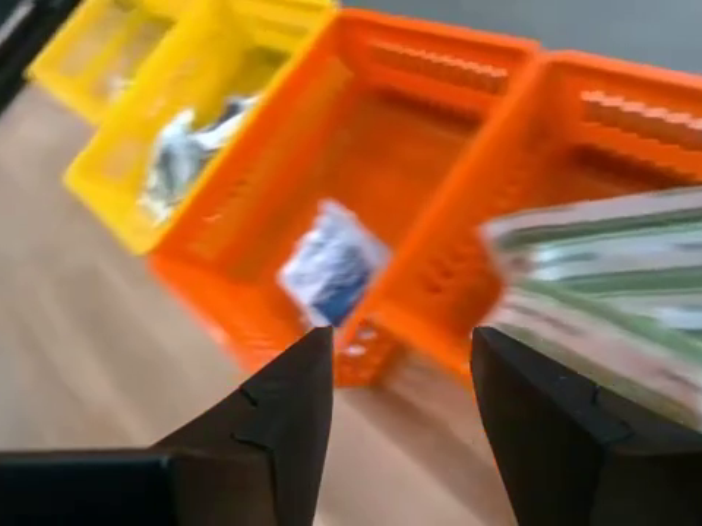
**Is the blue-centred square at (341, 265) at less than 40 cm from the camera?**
Yes

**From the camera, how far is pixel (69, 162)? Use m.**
Roughly 0.403 m

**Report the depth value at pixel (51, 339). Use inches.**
Roughly 12.5 in

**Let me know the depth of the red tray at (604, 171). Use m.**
Roughly 0.186 m

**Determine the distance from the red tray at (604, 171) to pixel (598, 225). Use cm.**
Roughly 4.2 cm

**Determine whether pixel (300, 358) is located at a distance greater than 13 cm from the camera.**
No

